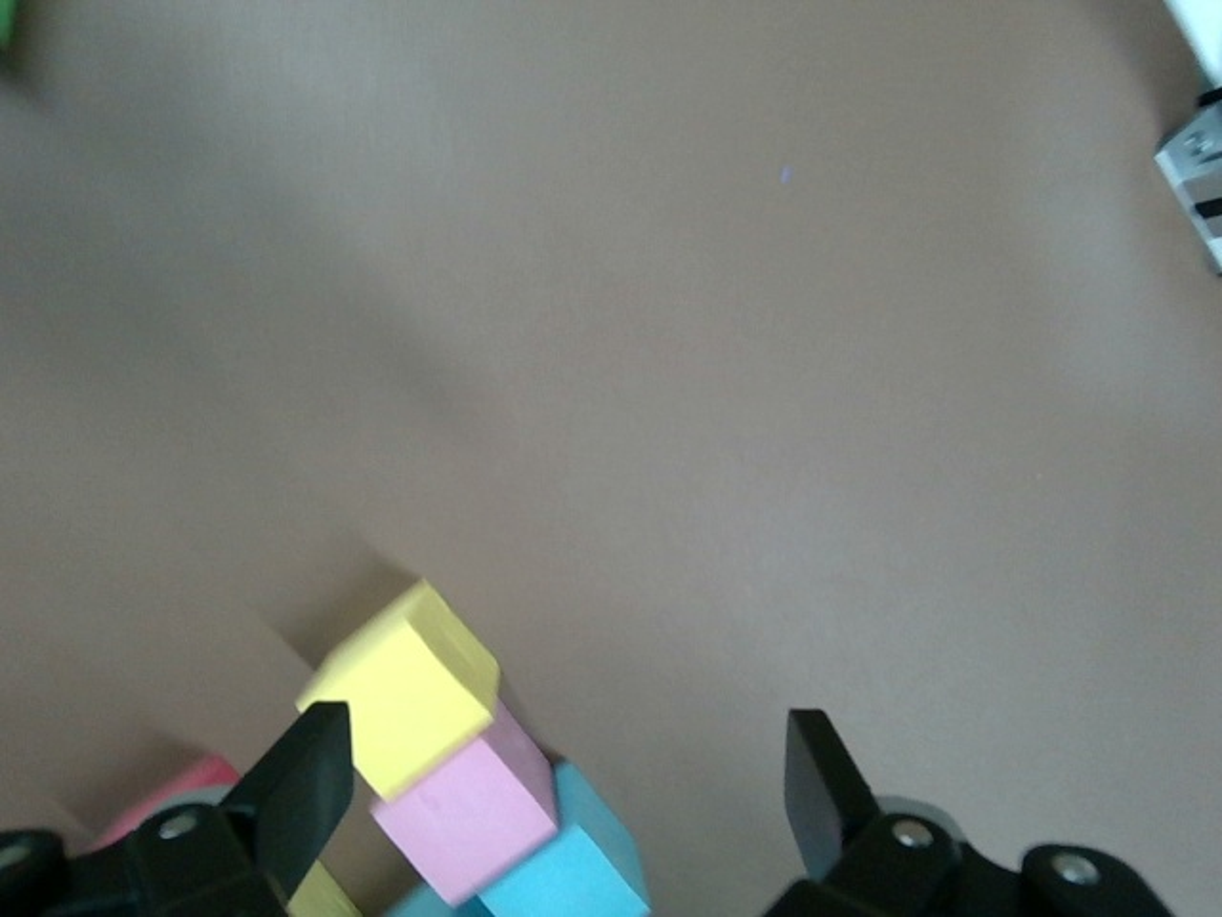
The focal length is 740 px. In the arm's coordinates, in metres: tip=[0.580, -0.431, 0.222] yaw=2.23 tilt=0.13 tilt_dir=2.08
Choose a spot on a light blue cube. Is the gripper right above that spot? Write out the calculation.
Light blue cube: pixel (583, 874)
Where the gripper would land: (543, 541)
Offset right in the image ≈ 0.012 m
Offset up in the image ≈ -0.145 m
Image right, in the arm's axes = (cos(yaw), sin(yaw)) = (cos(2.23), sin(2.23)) = (-0.612, 0.790)
Image up, in the arm's axes = (-sin(yaw), cos(yaw)) = (-0.790, -0.612)
Move = offset right * image right + offset up * image up = 0.012 * (-0.612, 0.790) + (-0.145) * (-0.790, -0.612) = (0.107, 0.098) m
Target = tip + move = (0.580, -0.431) + (0.107, 0.098) = (0.687, -0.333) m
Distance to move = sqrt(0.107^2 + 0.098^2) = 0.145 m
Lined up (within 0.02 m)? 0.145 >= 0.02, so no
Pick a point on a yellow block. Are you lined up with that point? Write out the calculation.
Yellow block: pixel (413, 673)
Where the gripper would land: (543, 541)
Offset right in the image ≈ -0.059 m
Offset up in the image ≈ -0.042 m
Image right, in the arm's axes = (cos(yaw), sin(yaw)) = (cos(2.23), sin(2.23)) = (-0.612, 0.790)
Image up, in the arm's axes = (-sin(yaw), cos(yaw)) = (-0.790, -0.612)
Move = offset right * image right + offset up * image up = -0.059 * (-0.612, 0.790) + (-0.042) * (-0.790, -0.612) = (0.069, -0.021) m
Target = tip + move = (0.580, -0.431) + (0.069, -0.021) = (0.649, -0.452) m
Distance to move = sqrt(0.069^2 + (-0.021)^2) = 0.072 m
Lined up (within 0.02 m)? 0.072 >= 0.02, so no
